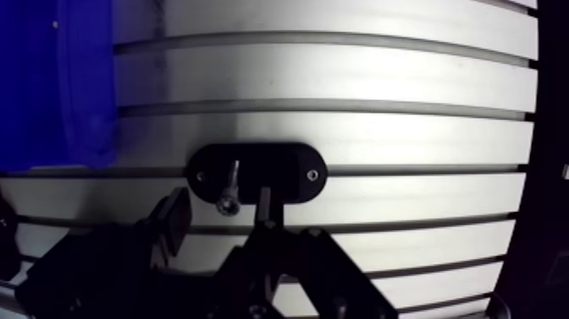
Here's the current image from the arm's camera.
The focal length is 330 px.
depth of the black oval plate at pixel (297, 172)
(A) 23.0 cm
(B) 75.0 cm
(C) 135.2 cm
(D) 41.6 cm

A

